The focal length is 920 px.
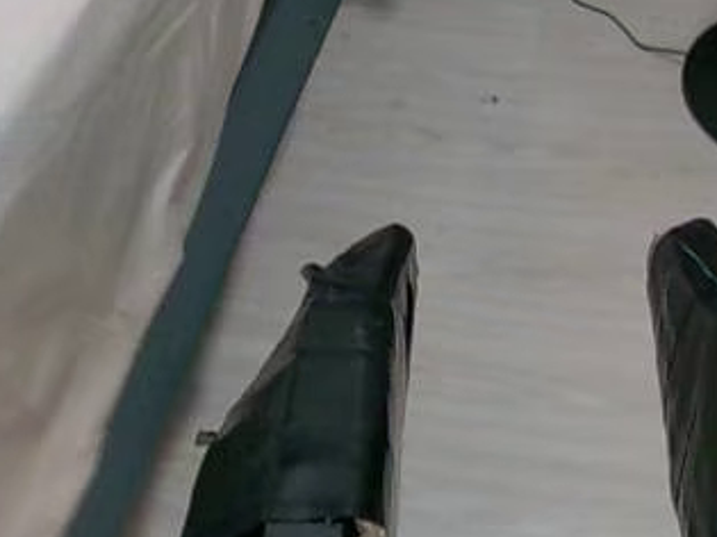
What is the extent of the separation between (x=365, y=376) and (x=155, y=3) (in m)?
0.725

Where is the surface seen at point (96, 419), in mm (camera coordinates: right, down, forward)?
(-196, 112, 738)

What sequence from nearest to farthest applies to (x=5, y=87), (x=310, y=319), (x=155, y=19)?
(x=310, y=319), (x=5, y=87), (x=155, y=19)

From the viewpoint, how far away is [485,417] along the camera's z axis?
91.6 cm

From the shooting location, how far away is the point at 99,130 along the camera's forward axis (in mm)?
709

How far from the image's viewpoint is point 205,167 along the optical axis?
0.861 metres

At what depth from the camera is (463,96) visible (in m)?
1.182

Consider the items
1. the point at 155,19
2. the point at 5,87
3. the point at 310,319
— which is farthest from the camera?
the point at 155,19

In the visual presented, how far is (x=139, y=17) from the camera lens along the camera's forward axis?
2.394ft

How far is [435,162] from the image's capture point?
3.672 ft

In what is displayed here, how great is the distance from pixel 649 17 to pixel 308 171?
1.766ft

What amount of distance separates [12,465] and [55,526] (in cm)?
6.3

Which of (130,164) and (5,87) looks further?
(130,164)

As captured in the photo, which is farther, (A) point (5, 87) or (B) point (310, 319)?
(A) point (5, 87)

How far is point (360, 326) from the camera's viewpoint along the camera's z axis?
82mm

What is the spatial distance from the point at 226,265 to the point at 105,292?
0.304 metres

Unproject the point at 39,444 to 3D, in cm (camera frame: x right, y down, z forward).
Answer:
(-22.1, 12.1, 68.7)

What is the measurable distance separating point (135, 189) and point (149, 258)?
6.2cm

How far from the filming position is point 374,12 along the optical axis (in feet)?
4.272

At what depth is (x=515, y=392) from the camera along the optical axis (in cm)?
92.5

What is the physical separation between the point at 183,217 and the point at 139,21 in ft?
0.593

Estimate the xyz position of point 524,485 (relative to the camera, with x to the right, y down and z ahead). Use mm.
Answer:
(156, 200, 874)
